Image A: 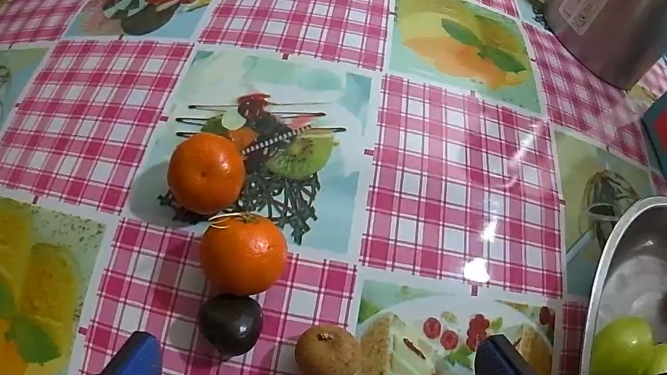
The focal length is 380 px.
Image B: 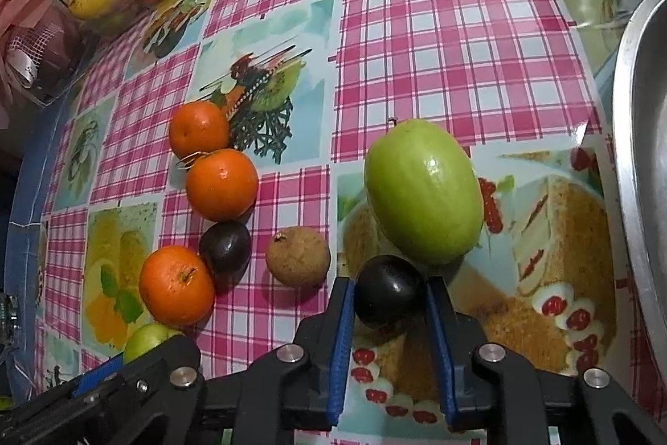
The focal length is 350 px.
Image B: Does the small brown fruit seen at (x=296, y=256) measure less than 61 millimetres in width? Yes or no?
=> Yes.
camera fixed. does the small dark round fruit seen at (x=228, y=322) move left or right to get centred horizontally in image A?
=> Right.
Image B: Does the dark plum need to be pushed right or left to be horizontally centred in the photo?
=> Right.
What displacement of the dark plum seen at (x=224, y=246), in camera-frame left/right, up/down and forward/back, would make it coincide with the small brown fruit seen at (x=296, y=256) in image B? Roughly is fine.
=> 38 millimetres right / 0 millimetres down / 16 millimetres back.
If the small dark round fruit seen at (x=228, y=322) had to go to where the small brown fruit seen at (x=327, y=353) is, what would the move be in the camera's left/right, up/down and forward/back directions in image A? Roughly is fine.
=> 39 millimetres right / 11 millimetres down / 4 millimetres back.
